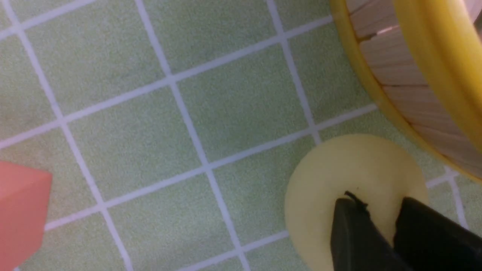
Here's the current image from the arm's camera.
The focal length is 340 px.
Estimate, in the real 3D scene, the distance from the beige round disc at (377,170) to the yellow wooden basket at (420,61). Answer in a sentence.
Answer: The straight-line distance between the beige round disc at (377,170) and the yellow wooden basket at (420,61) is 41 millimeters.
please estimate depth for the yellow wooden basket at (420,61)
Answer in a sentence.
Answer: From where the picture was taken, the yellow wooden basket at (420,61) is about 85 millimeters away.
